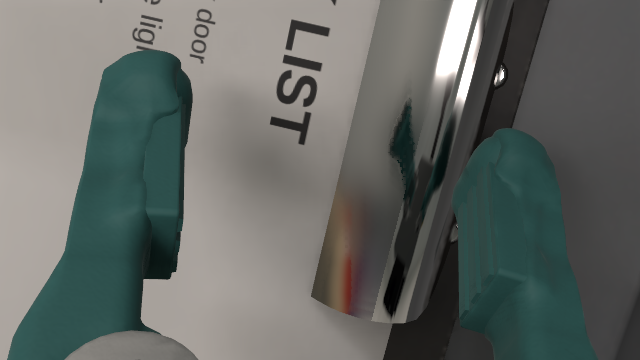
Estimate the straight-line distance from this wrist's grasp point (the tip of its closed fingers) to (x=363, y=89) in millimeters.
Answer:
37

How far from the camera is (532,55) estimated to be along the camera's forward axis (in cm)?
15.3

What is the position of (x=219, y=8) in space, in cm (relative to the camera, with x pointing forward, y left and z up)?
(15.7, 2.7, 4.6)

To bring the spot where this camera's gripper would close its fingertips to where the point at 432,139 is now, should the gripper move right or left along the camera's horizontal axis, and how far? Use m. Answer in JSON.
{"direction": "right", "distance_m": 0.026}

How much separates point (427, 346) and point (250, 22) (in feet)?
0.343

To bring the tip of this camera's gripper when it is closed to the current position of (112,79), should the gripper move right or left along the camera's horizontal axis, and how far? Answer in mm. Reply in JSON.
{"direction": "left", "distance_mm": 39}

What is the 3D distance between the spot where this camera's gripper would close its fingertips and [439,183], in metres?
0.038

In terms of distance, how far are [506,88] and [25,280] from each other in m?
0.150

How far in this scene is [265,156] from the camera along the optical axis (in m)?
0.163

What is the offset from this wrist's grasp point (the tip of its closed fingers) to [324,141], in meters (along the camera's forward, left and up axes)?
(0.038, 0.001, 0.002)

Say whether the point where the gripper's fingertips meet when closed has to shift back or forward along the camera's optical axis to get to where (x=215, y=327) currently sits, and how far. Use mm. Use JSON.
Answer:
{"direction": "forward", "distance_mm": 51}

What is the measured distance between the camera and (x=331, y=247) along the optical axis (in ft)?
0.535

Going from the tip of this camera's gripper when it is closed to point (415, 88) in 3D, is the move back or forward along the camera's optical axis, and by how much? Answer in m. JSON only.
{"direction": "forward", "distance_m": 0.023}

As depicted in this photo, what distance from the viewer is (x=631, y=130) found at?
157mm

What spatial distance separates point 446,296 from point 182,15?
107mm

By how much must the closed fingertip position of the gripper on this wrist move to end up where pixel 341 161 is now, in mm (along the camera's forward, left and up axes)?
(39, -4, -4)

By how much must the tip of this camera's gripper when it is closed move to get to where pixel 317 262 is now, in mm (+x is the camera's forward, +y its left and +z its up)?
(45, 3, -33)

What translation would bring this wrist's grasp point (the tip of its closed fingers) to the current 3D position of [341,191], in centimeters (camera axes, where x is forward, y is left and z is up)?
(3.8, -0.4, -1.2)

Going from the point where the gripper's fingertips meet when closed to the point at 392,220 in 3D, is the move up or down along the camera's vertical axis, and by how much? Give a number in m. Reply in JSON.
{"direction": "down", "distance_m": 0.019}

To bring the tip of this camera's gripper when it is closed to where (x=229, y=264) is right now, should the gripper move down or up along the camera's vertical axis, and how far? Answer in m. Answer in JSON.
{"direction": "down", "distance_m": 0.034}
